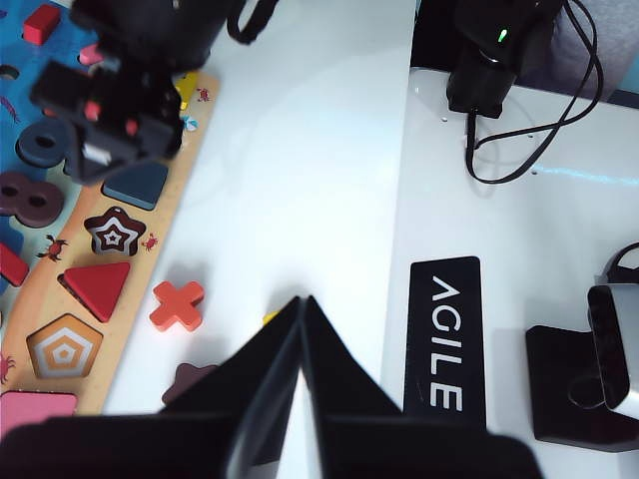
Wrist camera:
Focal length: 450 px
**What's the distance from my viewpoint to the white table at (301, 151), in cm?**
50 cm.

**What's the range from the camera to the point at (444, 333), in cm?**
48 cm.

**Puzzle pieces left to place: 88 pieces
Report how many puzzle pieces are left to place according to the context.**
88 pieces

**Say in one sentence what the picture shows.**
The picture shows a robot workspace on a white table, with a colorful shape puzzle, dark gripper parts and some equipment.

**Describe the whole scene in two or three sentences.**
A white tabletop holds a colorful shape puzzle board on the left, with blue and sandy-colored areas and pieces such as a red triangle and an orange pentagon. A red cross-shaped piece lies loose on the table, and dark gripper parts show at the bottom and upper left. On the right are a black label reading AGILE, a black cable and some black and silver equipment.

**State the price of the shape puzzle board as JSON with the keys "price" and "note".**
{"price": null, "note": "The price can't be told from the photo."}

